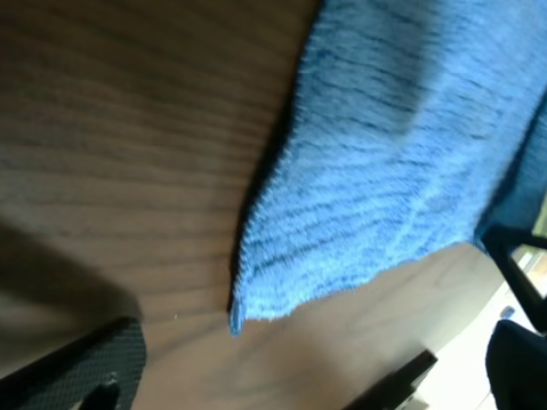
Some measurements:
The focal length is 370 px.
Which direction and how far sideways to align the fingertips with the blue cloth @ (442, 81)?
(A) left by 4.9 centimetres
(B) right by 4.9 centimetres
(B)
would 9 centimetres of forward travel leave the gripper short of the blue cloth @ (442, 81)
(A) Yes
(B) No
(B)
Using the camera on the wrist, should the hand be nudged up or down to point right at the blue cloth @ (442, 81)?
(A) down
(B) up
(B)
